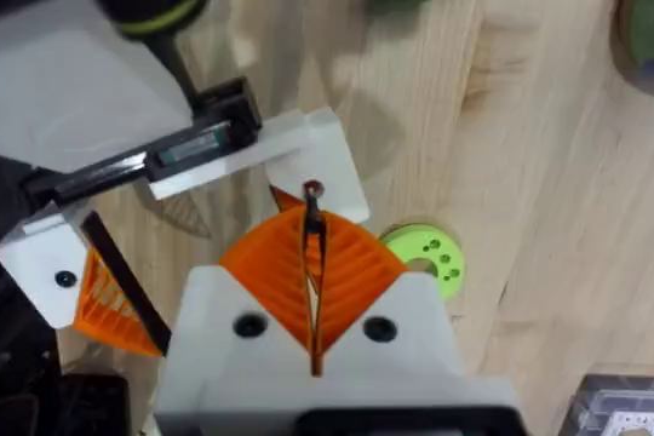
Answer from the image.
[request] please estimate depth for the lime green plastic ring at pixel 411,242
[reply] About 402 mm
